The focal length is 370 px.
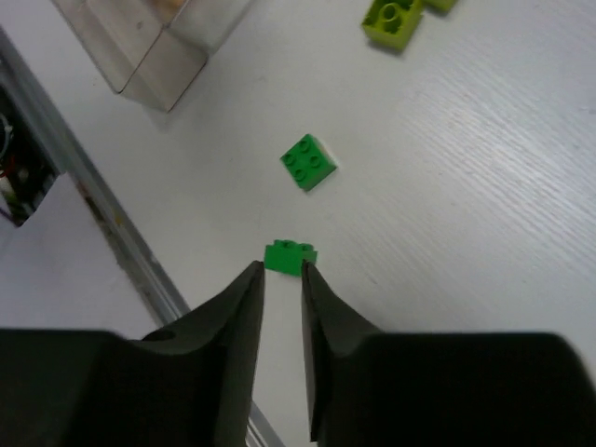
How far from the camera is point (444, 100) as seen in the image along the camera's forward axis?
10.26 inches

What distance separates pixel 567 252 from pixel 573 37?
13.5 cm

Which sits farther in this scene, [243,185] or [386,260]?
[243,185]

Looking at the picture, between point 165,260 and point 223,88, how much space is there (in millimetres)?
182

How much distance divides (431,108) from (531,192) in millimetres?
89

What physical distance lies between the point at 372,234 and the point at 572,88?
157 mm

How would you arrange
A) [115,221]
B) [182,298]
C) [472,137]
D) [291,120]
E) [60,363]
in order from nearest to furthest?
[60,363] < [472,137] < [291,120] < [182,298] < [115,221]

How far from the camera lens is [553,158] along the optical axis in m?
0.23

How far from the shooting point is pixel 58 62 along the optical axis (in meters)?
0.47

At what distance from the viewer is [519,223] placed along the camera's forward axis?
0.24 meters

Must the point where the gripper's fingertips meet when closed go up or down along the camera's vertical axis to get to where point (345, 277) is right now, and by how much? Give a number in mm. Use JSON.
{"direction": "down", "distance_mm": 21}

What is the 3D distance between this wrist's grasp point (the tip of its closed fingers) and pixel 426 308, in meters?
0.15

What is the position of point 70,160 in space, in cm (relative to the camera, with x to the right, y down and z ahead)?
(-28.8, -8.6, 45.6)

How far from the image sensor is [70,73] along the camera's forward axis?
462 millimetres

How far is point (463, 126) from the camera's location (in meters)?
0.25

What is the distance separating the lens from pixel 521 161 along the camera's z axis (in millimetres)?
238

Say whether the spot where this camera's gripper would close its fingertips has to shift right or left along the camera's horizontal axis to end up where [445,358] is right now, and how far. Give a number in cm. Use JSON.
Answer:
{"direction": "right", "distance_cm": 2.0}

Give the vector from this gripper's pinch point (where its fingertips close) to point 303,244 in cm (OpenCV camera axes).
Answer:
(1.0, -0.4, 14.6)

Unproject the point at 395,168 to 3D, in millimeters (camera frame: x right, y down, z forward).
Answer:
(73, -46, 274)

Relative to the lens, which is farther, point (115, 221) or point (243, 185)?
point (115, 221)

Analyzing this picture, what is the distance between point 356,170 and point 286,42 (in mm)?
136

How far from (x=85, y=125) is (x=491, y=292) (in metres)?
0.47

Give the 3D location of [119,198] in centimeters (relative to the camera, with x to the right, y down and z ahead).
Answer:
(-20.3, -3.4, 41.2)

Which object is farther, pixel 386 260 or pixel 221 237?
pixel 221 237

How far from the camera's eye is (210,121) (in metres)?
0.36

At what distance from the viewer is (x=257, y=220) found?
32.8cm

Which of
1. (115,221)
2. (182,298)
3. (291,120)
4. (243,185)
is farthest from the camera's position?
(115,221)
